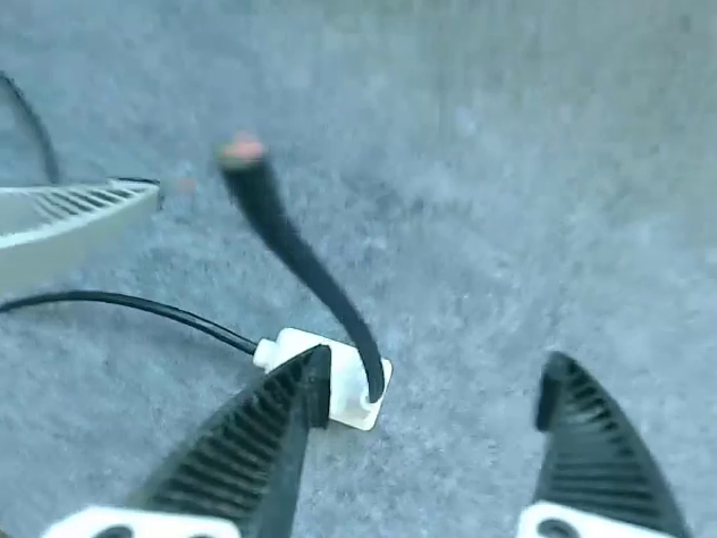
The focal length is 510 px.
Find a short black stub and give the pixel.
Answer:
(286,240)

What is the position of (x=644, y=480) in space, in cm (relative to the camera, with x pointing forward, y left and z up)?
(8.4, -4.8, -3.5)

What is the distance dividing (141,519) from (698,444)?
0.224 metres

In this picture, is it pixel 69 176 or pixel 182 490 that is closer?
pixel 182 490

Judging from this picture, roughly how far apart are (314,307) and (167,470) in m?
0.145

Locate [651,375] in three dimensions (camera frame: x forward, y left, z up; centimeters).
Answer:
(21.6, -12.5, -4.5)

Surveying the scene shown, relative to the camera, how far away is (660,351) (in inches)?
8.55

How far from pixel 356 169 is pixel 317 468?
13.3cm

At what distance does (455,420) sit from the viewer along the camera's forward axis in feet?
0.719

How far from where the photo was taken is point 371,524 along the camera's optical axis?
0.708 feet

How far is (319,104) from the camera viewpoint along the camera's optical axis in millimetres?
241

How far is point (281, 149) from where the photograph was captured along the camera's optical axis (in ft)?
0.784

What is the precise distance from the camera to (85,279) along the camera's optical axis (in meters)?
0.238

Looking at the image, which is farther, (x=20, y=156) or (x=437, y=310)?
(x=20, y=156)

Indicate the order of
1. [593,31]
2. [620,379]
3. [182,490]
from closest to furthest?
[182,490]
[620,379]
[593,31]

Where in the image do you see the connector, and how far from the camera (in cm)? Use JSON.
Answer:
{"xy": [343, 411], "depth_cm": 21.7}

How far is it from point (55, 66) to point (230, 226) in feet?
0.390

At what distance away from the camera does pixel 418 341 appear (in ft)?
0.736

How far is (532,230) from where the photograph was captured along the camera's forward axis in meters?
0.227
